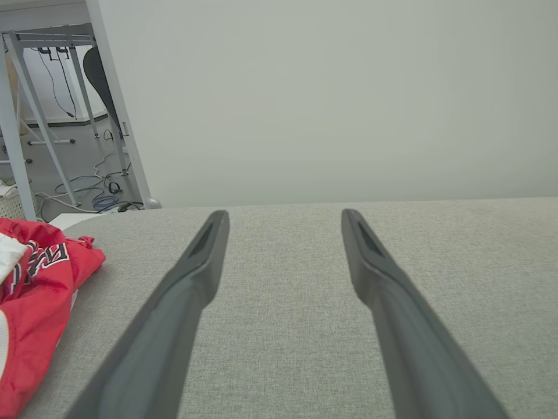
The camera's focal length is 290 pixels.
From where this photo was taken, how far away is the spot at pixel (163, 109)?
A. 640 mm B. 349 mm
A. 640 mm
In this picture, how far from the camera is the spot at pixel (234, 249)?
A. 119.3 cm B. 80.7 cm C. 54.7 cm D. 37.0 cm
D. 37.0 cm
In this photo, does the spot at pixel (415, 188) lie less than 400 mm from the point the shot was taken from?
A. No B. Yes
A. No
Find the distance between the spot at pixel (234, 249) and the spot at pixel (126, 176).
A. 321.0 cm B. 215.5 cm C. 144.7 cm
C. 144.7 cm
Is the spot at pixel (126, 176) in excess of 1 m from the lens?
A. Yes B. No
A. Yes
